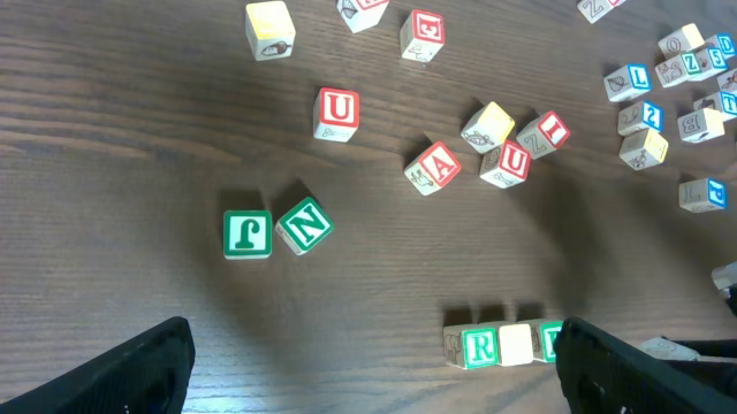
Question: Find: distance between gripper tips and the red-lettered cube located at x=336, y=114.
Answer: 21.7 centimetres

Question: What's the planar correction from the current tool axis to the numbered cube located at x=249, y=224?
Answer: 8.0 centimetres to the left, 4.7 centimetres down

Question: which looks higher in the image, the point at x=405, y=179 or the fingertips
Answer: the point at x=405, y=179

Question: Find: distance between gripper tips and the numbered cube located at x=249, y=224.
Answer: 17.3 centimetres

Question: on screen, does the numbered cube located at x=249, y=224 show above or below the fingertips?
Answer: above

